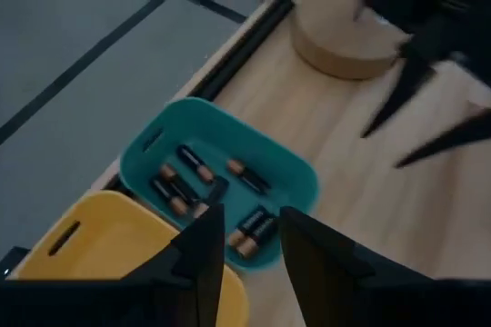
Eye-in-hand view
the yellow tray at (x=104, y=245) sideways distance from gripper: 11.8 centimetres left
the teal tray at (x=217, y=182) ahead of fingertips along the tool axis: 16.6 centimetres
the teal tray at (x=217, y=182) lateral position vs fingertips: 1.7 centimetres left
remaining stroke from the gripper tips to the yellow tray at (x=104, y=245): 12.7 centimetres
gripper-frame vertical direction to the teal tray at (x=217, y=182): down
